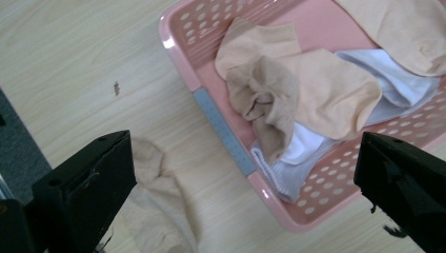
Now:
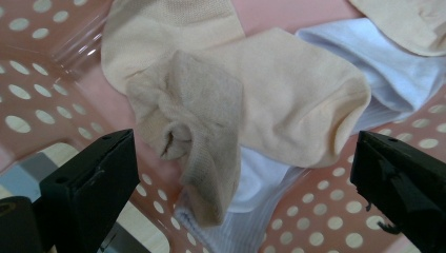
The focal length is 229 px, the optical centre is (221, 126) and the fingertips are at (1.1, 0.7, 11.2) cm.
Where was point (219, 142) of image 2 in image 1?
[286, 106]
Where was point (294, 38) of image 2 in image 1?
[333, 55]
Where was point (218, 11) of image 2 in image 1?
[287, 36]
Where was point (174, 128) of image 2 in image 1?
[260, 95]
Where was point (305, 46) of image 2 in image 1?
[340, 60]
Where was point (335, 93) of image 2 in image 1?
[358, 90]
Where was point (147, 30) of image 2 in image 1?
[245, 43]
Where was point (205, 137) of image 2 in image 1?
[279, 101]
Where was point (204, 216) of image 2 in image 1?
[273, 148]
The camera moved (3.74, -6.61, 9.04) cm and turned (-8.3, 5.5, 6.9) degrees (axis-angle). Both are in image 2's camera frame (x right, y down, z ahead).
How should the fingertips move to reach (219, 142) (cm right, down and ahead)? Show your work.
Same point in image 1: (286, 106)
Lens distortion: small
Without the rotation = (286, 106) rotated by (8.3, -5.5, -6.9) degrees = (259, 66)
Parallax in y = 66 − 142 = -76 px
Pixels from centre = 66 − 126 = -60 px
Depth = (focal length × move down − pixels from centre × move ahead) ÷ parallax = (229 × (-6.61) − (-60) × 9.04) ÷ (-76) = (-1513.69 − (-542.4)) ÷ (-76) = -971.29 ÷ (-76) = 12.8 cm
Right of the camera = (x − centre x) × depth ÷ focal length = (219 − 221) × 12.8 ÷ 229 = -0.1 cm
Down from the camera = (y − centre y) × depth ÷ focal length = (142 − 126) × 12.8 ÷ 229 = 0.9 cm
Offset = (right, down, depth) − fingertips = (-0.1, 0.9, 12.8) − (1.1, 0.7, 11.2) = (-1.2, 0.2, 1.6) cm
Is that point where the fingertips would close? maybe
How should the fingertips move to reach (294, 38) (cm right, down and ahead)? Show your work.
Same point in image 1: (333, 55)
Lens distortion: small
Without the rotation = (333, 55) rotated by (8.3, -5.5, -6.9) degrees = (301, 8)
Parallax in y = 8 − 38 = -30 px
Pixels from centre = 8 − 126 = -118 px
Depth = (focal length × move down − pixels from centre × move ahead) ÷ parallax = (229 × (-6.61) − (-118) × 9.04) ÷ (-30) = (-1513.69 − (-1066.72)) ÷ (-30) = -446.97 ÷ (-30) = 14.9 cm
Right of the camera = (x − centre x) × depth ÷ focal length = (294 − 221) × 14.9 ÷ 229 = 4.7 cm
Down from the camera = (y − centre y) × depth ÷ focal length = (38 − 126) × 14.9 ÷ 229 = -5.7 cm
Offset = (right, down, depth) − fingertips = (4.7, -5.7, 14.9) − (1.1, 0.7, 11.2) = (3.6, -6.4, 3.7) cm
Is that point where the fingertips would close? no
